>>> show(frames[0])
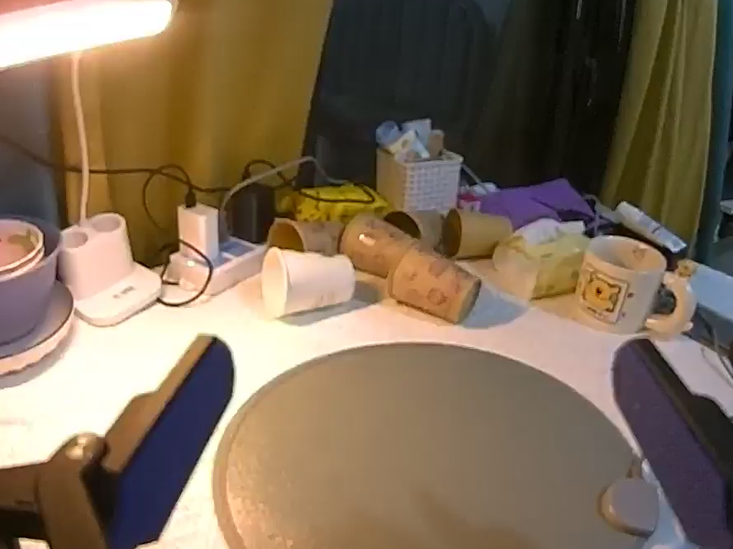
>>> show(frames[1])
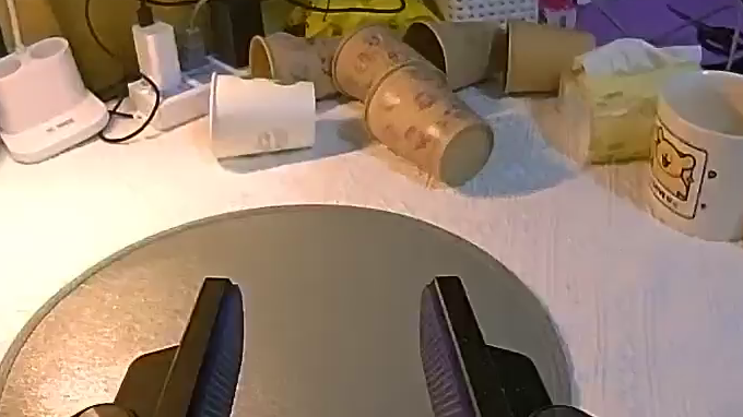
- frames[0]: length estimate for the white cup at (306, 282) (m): 0.10
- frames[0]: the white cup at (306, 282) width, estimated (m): 0.06
